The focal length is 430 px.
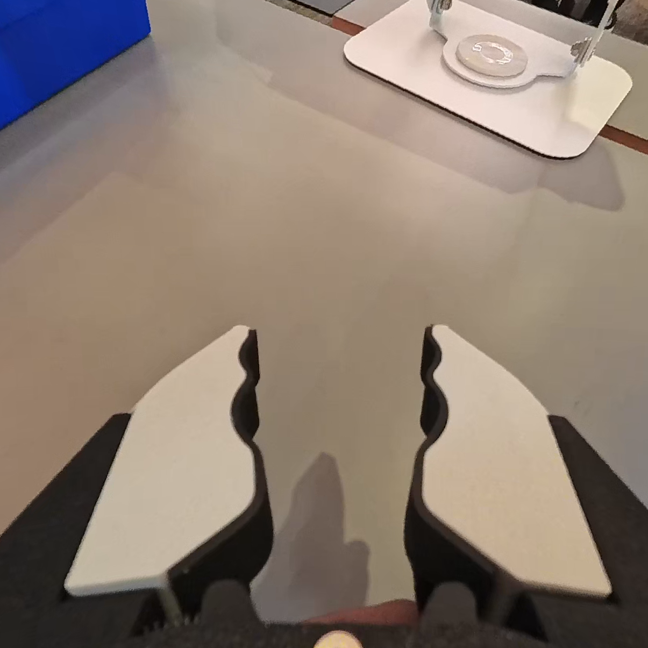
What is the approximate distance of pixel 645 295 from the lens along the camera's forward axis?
0.265 metres

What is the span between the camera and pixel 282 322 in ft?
0.808

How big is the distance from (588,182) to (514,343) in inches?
6.55

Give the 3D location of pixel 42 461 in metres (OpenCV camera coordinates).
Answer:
(-0.128, 0.065, 0.199)

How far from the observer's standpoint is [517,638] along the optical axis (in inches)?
1.84

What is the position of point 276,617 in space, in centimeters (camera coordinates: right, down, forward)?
(-1.9, 12.1, 16.6)

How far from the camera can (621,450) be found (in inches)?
8.21

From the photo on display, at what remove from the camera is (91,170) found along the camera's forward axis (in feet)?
1.016

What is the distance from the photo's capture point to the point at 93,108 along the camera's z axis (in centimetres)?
34.7

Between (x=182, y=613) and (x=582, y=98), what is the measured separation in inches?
18.12

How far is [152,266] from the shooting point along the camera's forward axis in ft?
0.872

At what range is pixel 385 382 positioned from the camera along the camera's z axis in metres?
0.227

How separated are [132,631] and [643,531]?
7.6 centimetres

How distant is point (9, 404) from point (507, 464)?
0.232 meters

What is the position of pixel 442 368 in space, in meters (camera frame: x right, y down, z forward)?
(0.029, 0.012, 0.104)

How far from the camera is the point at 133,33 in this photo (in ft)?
1.271
